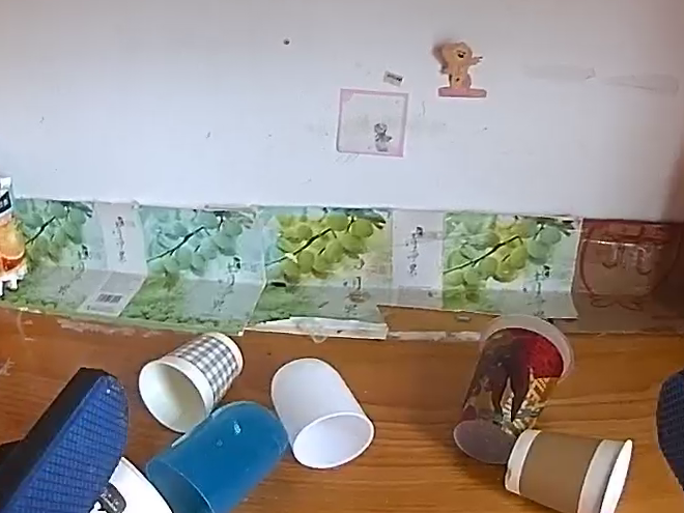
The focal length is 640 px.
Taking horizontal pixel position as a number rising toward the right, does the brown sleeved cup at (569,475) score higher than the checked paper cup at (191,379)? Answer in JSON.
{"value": "yes"}

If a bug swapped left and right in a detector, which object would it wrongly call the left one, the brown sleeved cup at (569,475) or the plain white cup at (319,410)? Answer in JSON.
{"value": "the brown sleeved cup"}

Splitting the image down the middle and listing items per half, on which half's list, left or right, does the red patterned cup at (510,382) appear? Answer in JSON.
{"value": "right"}

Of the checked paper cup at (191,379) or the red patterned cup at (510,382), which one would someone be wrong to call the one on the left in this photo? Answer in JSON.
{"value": "the red patterned cup"}

